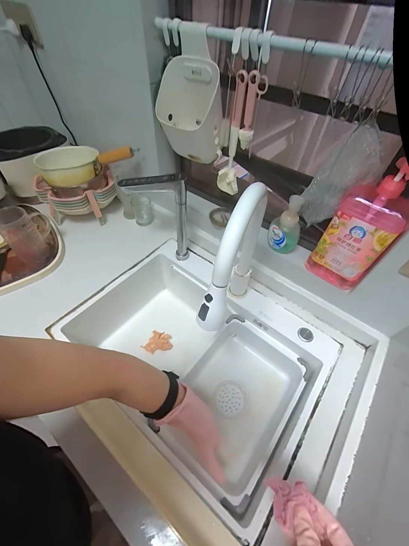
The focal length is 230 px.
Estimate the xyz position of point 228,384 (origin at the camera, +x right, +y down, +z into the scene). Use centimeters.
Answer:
(6.8, 31.6, 66.3)

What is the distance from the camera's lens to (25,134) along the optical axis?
86.4 cm

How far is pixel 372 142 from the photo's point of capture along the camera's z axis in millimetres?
401

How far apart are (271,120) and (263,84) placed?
32.80 inches

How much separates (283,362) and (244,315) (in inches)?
6.94

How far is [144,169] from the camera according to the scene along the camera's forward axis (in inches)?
30.30

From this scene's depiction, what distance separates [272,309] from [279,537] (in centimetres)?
43.6

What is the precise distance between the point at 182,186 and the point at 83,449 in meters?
0.58

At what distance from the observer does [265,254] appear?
0.66 m

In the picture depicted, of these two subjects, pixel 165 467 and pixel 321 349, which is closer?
pixel 165 467

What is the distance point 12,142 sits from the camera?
2.710 feet

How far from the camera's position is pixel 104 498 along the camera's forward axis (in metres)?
0.41

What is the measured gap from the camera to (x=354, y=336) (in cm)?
59.6

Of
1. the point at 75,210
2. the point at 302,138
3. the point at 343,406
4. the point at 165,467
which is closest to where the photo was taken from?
the point at 165,467

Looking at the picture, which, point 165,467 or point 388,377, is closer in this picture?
point 165,467

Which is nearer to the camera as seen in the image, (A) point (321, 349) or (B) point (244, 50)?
(B) point (244, 50)

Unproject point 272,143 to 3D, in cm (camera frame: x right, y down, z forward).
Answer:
(41.1, -77.8, 140.7)

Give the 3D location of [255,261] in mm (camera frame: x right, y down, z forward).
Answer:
(146, -31, 667)

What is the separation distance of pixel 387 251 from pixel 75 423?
0.69 metres

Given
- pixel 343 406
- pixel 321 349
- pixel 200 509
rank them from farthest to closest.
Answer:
pixel 321 349
pixel 343 406
pixel 200 509

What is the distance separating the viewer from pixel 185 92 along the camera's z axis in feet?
1.91

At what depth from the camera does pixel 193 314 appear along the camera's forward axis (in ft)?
2.94

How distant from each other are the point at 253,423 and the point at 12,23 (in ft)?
4.45
